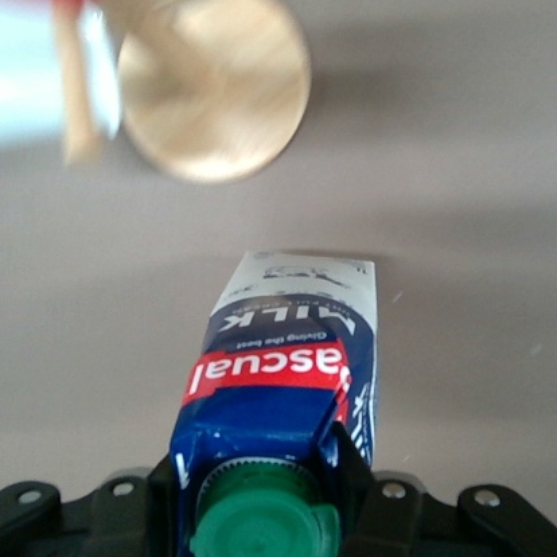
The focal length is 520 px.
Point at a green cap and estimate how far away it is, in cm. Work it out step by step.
Location: (265, 533)
Edge pixels: (198, 524), (338, 524)
Span in the image = 338 - 198 = 140 px
Real span ≈ 3.3 cm
Distance from the camera = focal length · real span / span in the image = 520 · 3.3 / 140 = 12.3 cm
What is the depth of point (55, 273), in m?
0.374
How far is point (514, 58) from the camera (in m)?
0.335
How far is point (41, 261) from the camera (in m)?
0.373
